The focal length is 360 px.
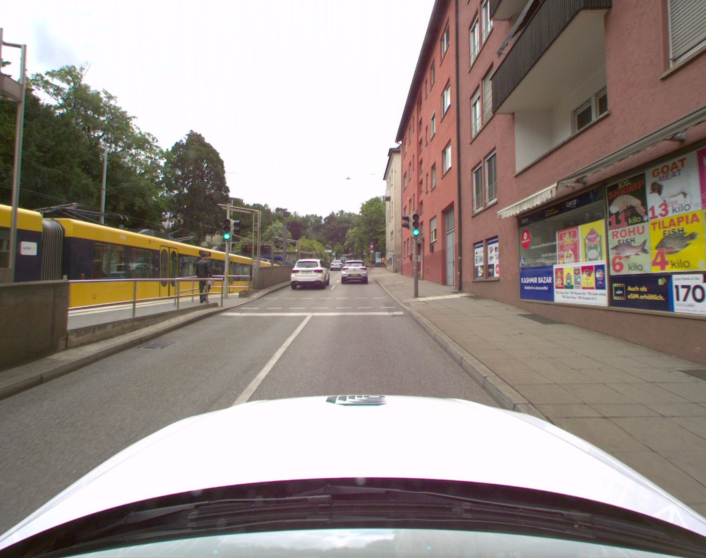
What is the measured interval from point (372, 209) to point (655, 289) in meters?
56.9

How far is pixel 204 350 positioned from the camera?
20.8 ft

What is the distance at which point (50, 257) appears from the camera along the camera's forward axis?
930 cm

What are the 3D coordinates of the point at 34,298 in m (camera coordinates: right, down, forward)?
(-4.46, 0.26, 5.06)

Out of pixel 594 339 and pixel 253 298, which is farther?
pixel 253 298

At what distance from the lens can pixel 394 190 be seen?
38.6m

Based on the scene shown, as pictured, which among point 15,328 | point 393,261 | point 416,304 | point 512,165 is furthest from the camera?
point 393,261

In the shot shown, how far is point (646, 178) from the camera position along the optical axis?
17.6ft

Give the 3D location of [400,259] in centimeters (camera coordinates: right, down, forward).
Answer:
(500, -207, 3763)

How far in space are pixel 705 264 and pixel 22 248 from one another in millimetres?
12545

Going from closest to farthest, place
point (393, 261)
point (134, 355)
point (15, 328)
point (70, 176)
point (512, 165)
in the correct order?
1. point (15, 328)
2. point (134, 355)
3. point (512, 165)
4. point (70, 176)
5. point (393, 261)

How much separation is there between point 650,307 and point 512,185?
5354mm

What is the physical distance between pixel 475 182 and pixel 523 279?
17.3ft

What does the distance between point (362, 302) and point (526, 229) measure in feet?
19.0

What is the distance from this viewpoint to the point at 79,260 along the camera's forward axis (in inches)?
394

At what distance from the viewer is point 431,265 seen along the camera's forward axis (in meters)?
20.1

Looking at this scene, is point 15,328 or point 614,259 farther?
point 614,259

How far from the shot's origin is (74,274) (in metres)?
9.80

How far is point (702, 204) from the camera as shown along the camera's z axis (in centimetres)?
451

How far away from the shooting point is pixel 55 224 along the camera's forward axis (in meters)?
9.50

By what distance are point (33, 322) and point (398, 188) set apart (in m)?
35.8

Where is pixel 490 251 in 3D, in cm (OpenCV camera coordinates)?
(451, -92, 1177)

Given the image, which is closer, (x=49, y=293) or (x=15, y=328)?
(x=15, y=328)
